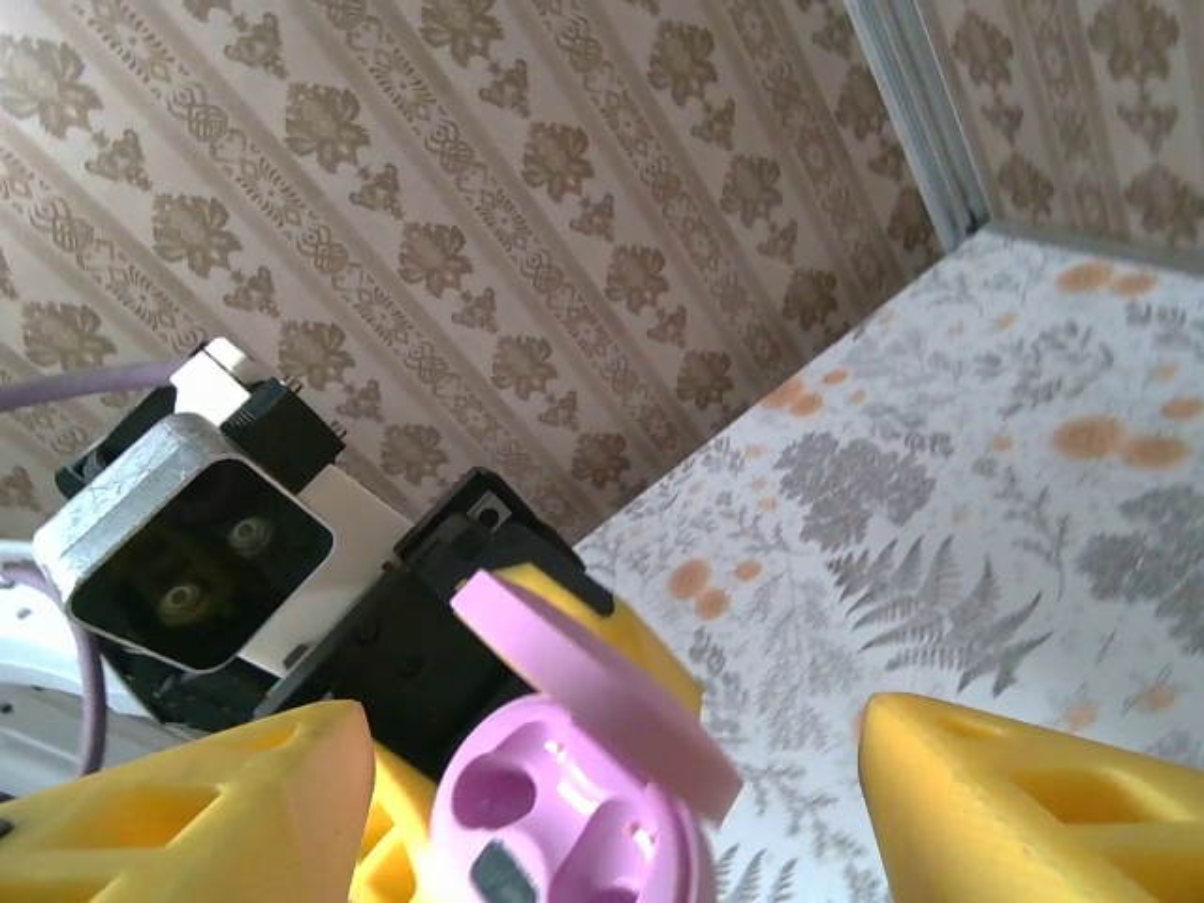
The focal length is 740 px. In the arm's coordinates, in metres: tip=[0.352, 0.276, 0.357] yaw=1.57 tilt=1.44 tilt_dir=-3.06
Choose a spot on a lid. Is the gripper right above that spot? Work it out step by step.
Lid: pixel (621, 706)
Going straight down, the gripper lands at: (694, 806)
Error right in the picture ≈ -0.004 m
Error up in the picture ≈ 0.011 m
Picture right, in the arm's axes = (cos(yaw), sin(yaw)) = (cos(1.57), sin(1.57)) = (0.001, 1.000)
Picture up, in the arm's axes = (-sin(yaw), cos(yaw)) = (-1.000, 0.001)
Move = error right · picture right + error up · picture up = -0.004 · (0.001, 1.000) + 0.011 · (-1.000, 0.001) = (-0.011, -0.004) m
Target = tip + move = (0.352, 0.276) + (-0.011, -0.004) = (0.341, 0.272) m
Distance to move = √((-0.011)² + (-0.004)²) = 0.012 m
Lined up (within 0.02 m)? 0.012 < 0.02, so yes
